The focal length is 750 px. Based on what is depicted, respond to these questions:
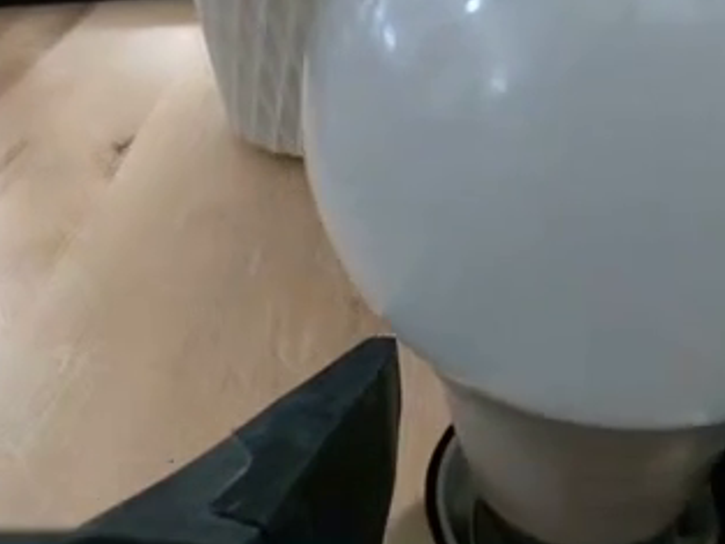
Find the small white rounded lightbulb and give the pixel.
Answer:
[658,135]

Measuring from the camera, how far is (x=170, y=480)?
0.228 ft

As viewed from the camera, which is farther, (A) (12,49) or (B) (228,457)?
(A) (12,49)

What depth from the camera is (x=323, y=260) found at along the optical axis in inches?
10.59

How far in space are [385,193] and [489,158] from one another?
0.010m

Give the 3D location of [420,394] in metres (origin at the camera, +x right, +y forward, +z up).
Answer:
(0.016, 0.208, -0.034)

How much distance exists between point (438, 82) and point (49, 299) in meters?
0.244

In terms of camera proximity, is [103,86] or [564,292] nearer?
[564,292]

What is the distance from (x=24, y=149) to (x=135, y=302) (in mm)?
141

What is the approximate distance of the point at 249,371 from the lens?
0.231 meters

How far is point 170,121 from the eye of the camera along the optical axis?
1.217ft

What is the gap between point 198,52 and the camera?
0.438 meters

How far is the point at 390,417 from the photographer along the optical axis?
102 mm

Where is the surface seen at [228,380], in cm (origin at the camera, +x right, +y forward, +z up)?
(-3.8, 23.0, -3.2)

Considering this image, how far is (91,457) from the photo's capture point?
0.214m

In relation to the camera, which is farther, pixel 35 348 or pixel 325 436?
pixel 35 348

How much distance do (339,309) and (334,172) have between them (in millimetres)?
183

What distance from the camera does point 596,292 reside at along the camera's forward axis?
5.4 cm
